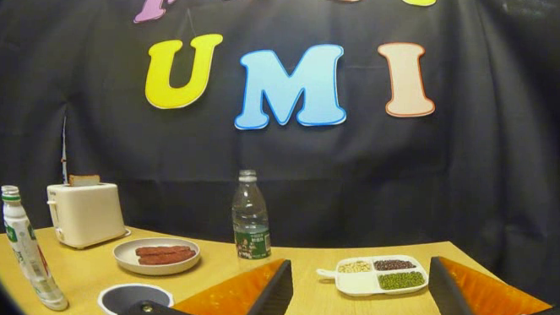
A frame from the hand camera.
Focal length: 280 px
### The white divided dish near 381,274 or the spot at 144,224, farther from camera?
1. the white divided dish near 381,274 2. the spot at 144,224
2. the spot at 144,224

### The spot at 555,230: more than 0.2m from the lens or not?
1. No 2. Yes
2. Yes

